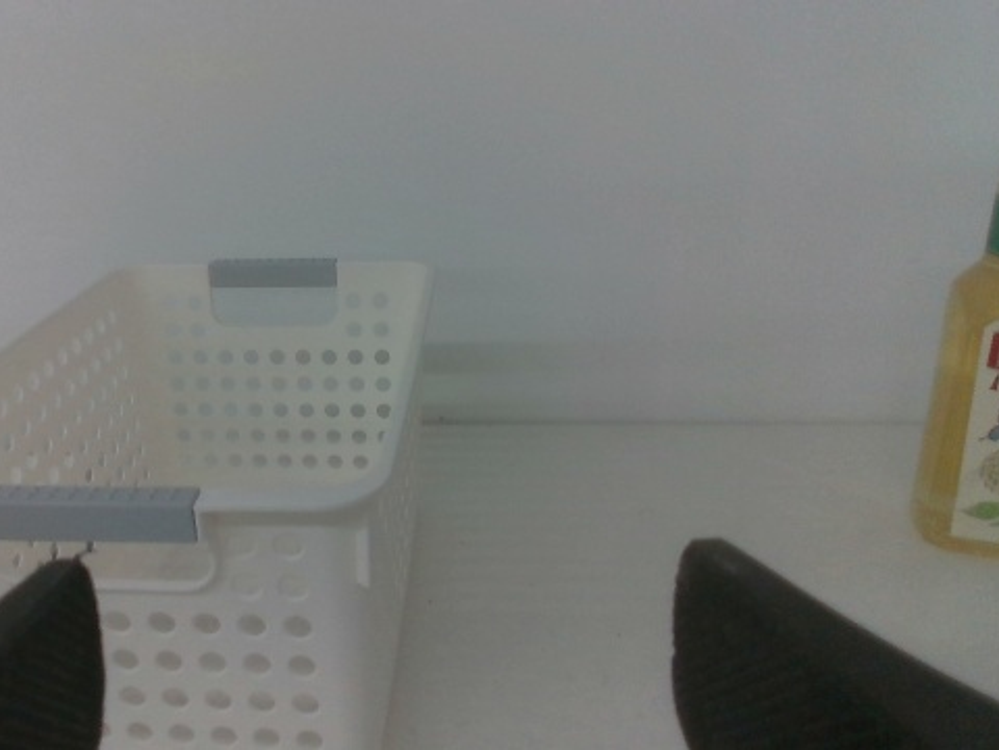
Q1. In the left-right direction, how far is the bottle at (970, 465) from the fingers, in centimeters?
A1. Right: 29.1 cm.

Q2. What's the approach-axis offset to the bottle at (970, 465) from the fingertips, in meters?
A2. 0.302 m.

